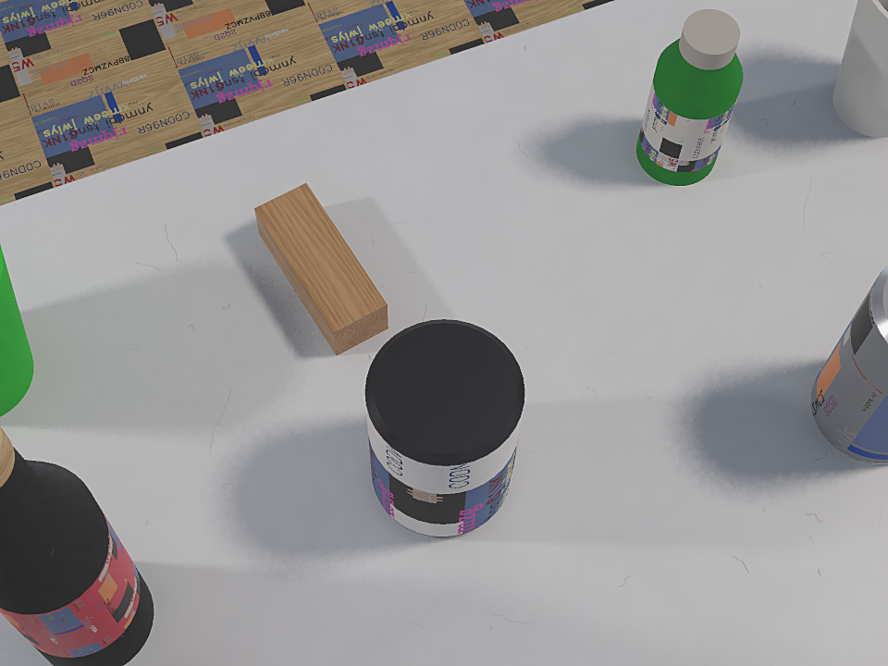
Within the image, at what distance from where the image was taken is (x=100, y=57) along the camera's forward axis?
1951 mm

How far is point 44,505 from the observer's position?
0.547 meters

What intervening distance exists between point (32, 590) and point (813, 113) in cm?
53.8

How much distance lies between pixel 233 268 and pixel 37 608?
0.266m

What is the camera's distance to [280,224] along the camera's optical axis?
0.775 meters

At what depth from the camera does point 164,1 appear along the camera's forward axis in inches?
78.65

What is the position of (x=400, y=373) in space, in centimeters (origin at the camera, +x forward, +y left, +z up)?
(64.6, 2.0, -1.9)

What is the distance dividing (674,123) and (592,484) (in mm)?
204

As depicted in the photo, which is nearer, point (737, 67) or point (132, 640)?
point (132, 640)

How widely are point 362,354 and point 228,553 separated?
132mm

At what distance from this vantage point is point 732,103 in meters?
0.764

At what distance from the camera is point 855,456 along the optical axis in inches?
29.21

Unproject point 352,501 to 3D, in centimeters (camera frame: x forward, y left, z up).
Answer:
(73.3, 4.8, -8.8)

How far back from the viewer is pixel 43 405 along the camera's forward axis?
29.72 inches

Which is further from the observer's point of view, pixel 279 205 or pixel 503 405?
pixel 279 205

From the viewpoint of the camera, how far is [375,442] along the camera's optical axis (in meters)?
0.657

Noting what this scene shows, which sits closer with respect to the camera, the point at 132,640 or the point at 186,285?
the point at 132,640
